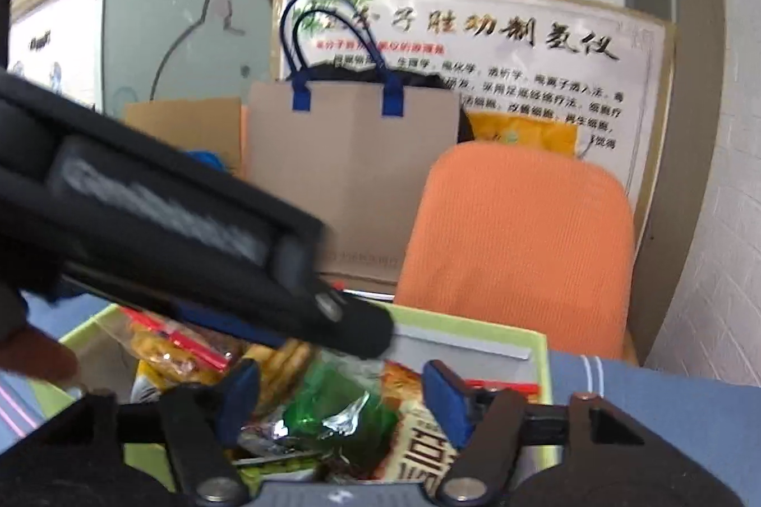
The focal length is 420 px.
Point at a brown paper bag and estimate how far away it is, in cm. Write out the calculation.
Location: (351, 165)
Edges: (339, 280), (356, 82)
Apparent span = √((356 − 339)² + (280 − 82)²) = 199 px
Physical span ≈ 39.3 cm
Distance from the camera = focal length × physical span ÷ apparent span = 420 × 39.3 ÷ 199 = 82.9 cm
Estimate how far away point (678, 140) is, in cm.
68.7
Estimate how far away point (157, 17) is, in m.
1.123
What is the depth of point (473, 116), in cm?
87.1
